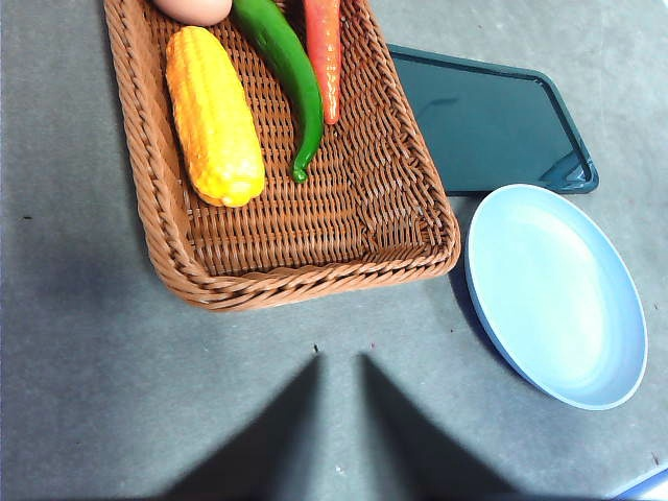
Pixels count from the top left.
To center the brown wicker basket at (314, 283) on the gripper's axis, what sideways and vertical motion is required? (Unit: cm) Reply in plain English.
Move 1.6 centimetres left and 3.8 centimetres down.
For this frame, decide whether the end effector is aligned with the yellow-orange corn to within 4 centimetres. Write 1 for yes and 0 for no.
0
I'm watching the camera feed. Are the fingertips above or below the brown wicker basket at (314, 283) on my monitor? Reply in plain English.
In the photo, the fingertips are below the brown wicker basket at (314, 283).
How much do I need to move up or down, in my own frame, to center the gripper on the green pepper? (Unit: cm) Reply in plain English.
Go 7.8 centimetres up.
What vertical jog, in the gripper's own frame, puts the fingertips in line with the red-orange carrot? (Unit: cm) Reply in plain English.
Jog 8.5 centimetres up.
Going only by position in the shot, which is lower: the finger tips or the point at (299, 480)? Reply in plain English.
The point at (299, 480) is lower in the shot.
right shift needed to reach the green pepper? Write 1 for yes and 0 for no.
0
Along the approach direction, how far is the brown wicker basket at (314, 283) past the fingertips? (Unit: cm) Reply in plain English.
13.5 centimetres in the pointing direction.
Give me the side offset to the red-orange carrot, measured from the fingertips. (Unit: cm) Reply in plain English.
1.4 centimetres left.
